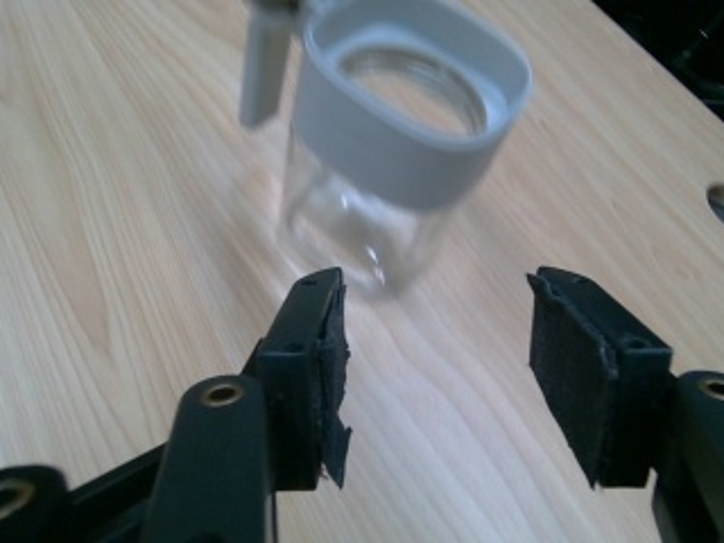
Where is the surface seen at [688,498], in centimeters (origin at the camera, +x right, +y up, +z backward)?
(4.3, -3.0, -6.2)

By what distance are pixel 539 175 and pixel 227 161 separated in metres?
0.192

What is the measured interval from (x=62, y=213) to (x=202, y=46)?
5.48 inches

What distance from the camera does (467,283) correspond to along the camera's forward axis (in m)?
0.254

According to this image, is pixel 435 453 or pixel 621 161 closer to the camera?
pixel 435 453

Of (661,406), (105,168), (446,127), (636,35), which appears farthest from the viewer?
(636,35)

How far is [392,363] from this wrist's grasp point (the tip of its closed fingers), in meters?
0.117

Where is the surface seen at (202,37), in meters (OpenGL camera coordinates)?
(-0.097, 0.144, -0.307)

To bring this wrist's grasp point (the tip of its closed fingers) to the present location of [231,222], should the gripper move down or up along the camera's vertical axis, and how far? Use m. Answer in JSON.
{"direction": "up", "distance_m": 0.030}

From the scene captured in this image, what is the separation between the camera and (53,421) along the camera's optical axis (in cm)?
18.4

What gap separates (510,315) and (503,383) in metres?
0.038

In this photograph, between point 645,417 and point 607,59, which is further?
point 607,59

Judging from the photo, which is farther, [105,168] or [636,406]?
[105,168]

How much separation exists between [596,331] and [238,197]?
0.682 feet

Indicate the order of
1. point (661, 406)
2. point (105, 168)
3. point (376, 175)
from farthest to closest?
point (105, 168) → point (376, 175) → point (661, 406)

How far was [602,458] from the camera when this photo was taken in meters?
0.072

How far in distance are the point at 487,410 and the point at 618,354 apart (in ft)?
0.529

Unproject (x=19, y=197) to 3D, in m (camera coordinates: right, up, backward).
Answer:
(-0.151, 0.033, -0.227)

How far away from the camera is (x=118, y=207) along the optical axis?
0.235 m

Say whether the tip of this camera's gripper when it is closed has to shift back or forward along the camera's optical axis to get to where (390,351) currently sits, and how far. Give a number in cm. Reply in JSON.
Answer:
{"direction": "forward", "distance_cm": 11.4}

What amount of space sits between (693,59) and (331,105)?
85.44 inches

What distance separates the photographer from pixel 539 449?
0.215 m

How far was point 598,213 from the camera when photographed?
1.003ft

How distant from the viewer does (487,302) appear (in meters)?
0.251

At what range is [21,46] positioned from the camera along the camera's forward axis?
272mm

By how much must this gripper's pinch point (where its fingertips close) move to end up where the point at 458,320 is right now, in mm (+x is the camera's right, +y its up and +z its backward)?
(31, -18, -130)

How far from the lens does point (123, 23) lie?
0.978 feet
